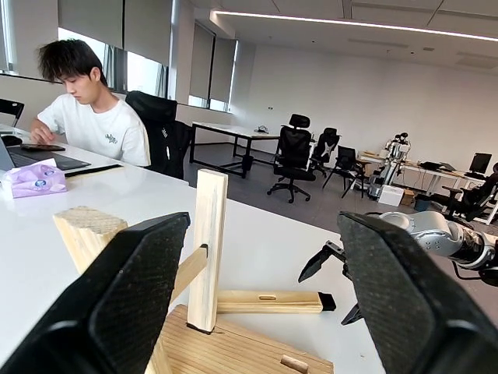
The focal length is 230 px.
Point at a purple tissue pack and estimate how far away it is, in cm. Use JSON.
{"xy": [40, 178], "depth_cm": 61.6}
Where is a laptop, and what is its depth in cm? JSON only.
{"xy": [8, 161], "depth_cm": 68.3}
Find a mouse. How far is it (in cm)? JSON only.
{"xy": [16, 142], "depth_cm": 92.8}
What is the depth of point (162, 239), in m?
0.077
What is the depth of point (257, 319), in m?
0.395
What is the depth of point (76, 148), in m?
1.035
